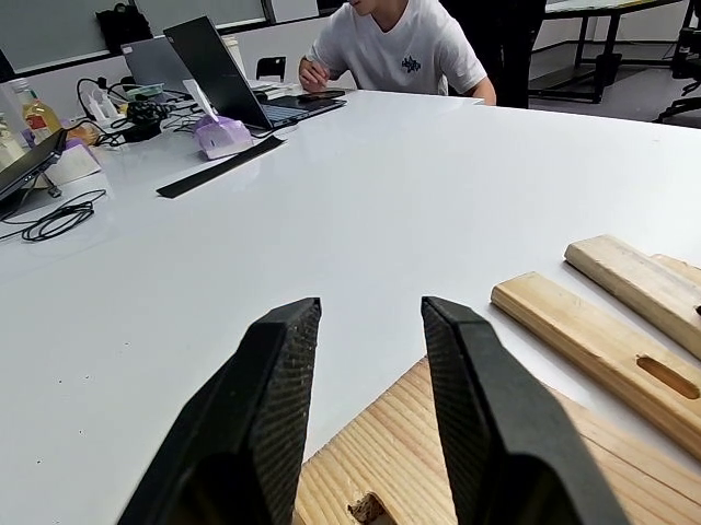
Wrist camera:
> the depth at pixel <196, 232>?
Relative to the camera, pixel <196, 232> sits at a depth of 17.2 in.
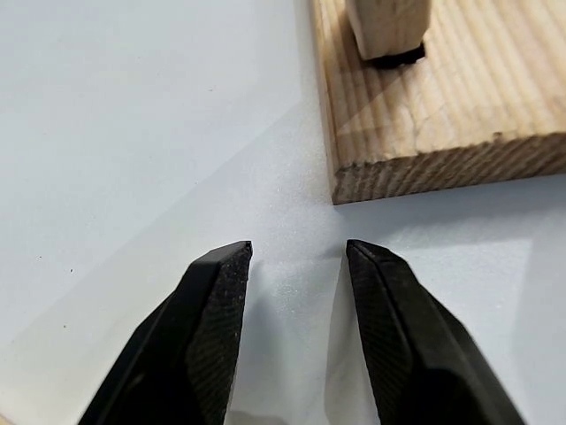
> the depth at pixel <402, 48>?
Relative to the camera, pixel <402, 48> sits at a depth of 3.3 in.
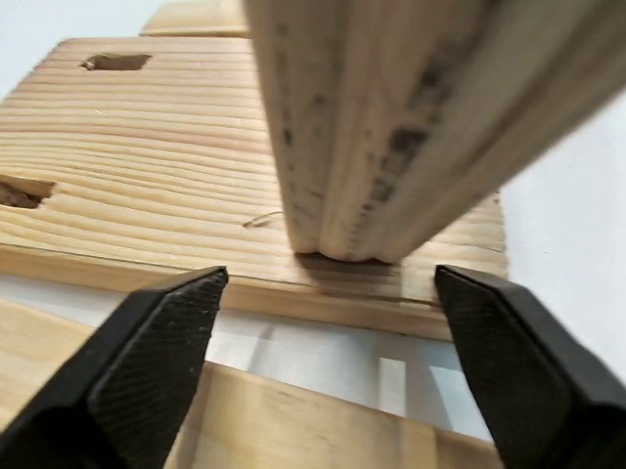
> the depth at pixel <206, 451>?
Relative to the camera, pixel <206, 451> sits at a depth of 3.3 in.
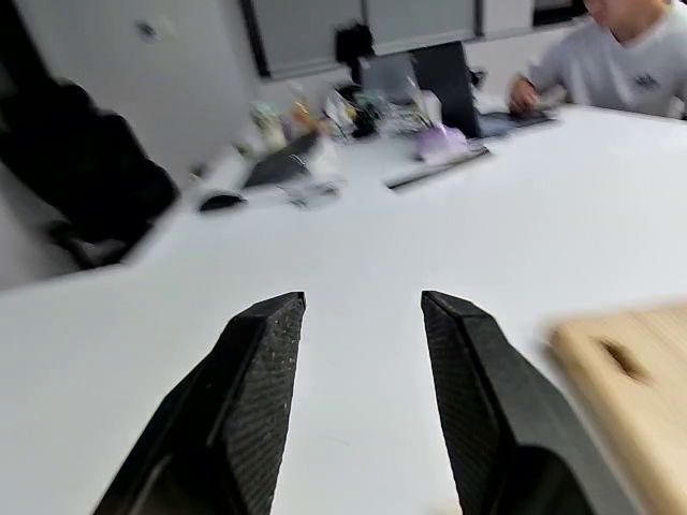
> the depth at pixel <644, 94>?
Relative to the camera, pixel <644, 94> sits at a depth of 34.8 in.
